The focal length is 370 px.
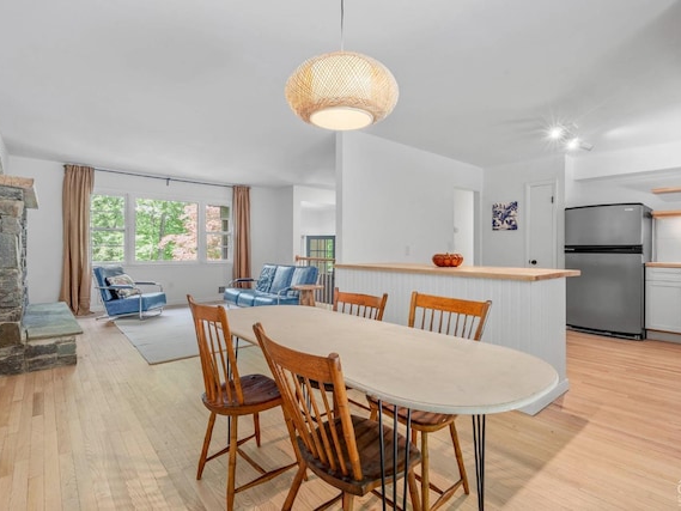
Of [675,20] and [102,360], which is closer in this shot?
[675,20]

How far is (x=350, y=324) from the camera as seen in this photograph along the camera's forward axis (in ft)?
6.19

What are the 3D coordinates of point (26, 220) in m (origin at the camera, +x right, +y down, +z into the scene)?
(-4.57, -0.51, 5.44)

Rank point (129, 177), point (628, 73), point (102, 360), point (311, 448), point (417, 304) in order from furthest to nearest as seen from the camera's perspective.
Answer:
point (129, 177) → point (102, 360) → point (628, 73) → point (417, 304) → point (311, 448)

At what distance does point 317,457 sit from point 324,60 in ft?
4.88

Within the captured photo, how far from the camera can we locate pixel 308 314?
219cm

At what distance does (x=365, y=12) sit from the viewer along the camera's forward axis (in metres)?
2.11

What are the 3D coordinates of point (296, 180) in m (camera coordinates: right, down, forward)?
(-0.87, -1.48, 7.36)

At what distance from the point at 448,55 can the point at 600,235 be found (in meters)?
3.53

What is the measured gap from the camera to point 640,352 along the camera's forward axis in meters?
4.00

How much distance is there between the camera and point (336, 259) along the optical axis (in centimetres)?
425

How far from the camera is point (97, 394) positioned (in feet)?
9.13

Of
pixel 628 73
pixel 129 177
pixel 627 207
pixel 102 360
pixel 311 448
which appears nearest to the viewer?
pixel 311 448

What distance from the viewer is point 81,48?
2539mm

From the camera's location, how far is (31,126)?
13.7ft

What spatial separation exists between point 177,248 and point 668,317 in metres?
7.57

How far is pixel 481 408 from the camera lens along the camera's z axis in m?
0.97

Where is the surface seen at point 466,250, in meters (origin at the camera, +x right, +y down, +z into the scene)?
(2.24, -0.08, 6.70)

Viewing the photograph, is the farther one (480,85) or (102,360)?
(102,360)

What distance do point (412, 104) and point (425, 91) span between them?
0.29 metres

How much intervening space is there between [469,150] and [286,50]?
3.21m

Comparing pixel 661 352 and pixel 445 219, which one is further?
pixel 445 219

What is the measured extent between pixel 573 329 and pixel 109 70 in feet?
19.3
